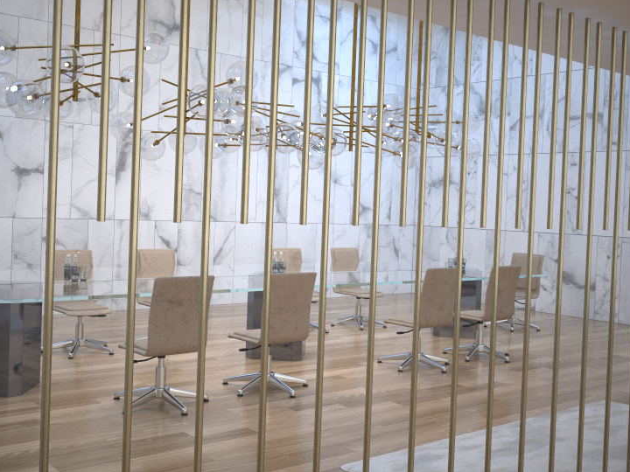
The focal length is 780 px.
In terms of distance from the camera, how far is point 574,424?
569cm

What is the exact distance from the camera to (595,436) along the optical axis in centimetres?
542

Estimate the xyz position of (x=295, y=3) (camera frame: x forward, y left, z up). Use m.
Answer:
(12.29, 0.31, 3.70)

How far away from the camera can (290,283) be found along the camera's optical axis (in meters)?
6.18

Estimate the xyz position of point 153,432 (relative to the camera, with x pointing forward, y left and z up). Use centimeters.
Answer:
(511, 107, -130)

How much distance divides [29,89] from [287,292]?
2.50 metres

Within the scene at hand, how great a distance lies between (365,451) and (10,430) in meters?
3.11

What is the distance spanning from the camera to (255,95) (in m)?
7.12

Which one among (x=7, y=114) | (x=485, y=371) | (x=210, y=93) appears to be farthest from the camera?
(x=7, y=114)

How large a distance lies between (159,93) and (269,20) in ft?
7.58

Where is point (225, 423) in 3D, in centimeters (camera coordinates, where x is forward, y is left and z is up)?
(539, 62, -130)

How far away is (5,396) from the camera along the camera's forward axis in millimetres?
5818

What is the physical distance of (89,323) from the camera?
9.38 metres

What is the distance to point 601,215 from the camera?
1159 cm

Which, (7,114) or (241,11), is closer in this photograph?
(7,114)

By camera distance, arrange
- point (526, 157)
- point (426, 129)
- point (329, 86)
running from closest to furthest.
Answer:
point (329, 86) < point (426, 129) < point (526, 157)

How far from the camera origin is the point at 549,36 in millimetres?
4232

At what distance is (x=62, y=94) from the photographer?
6844mm

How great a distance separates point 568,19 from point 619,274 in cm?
831

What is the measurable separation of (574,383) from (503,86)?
4.71 meters

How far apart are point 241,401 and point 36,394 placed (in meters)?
1.58

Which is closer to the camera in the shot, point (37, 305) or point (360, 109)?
point (360, 109)

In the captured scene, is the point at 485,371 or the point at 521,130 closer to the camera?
the point at 521,130
